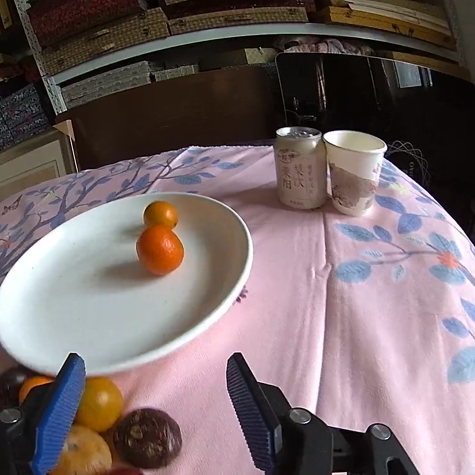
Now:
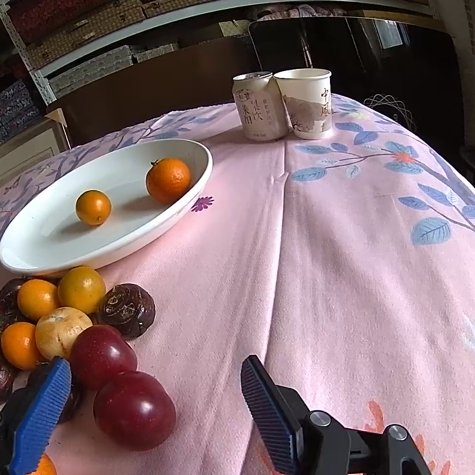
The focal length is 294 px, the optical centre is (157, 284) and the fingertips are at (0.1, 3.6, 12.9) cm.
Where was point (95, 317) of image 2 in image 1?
[114, 443]
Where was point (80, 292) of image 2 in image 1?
[95, 411]
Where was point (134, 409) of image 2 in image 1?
out of view
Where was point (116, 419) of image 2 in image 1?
out of view
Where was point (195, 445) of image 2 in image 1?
out of view
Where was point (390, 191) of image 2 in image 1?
[435, 308]
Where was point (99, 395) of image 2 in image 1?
out of view
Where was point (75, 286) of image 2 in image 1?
[90, 404]
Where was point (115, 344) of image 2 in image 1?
out of view
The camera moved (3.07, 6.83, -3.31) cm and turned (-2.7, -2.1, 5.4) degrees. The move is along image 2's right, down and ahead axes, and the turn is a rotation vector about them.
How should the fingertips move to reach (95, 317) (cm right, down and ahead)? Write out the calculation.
Match in image 1: (114, 443)
Lens distortion: too large to triangulate
Depth by eye ≈ 21.5 cm
Right of the camera = (x - centre x) * depth / focal length = (95 - 157) * 21.5 / 294 = -4.5 cm
Down from the camera = (y - centre y) * depth / focal length = (317 - 284) * 21.5 / 294 = 2.4 cm
Offset = (right, down, depth) - fingertips = (-4.5, 2.4, 21.5) - (0.1, 3.6, 12.9) = (-4.6, -1.2, 8.6) cm
Would closing now pinch that exact spot? no
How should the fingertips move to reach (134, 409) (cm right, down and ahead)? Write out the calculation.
Match in image 1: out of view, so can't triangulate
Depth by eye ≈ 12.2 cm
Right of the camera ≈ -1.0 cm
Down from the camera ≈ 5.5 cm
Offset = (right, down, depth) - fingertips = (-1.0, 5.5, 12.2) - (0.1, 3.6, 12.9) = (-1.1, 1.9, -0.7) cm
Would closing now pinch that exact spot? maybe
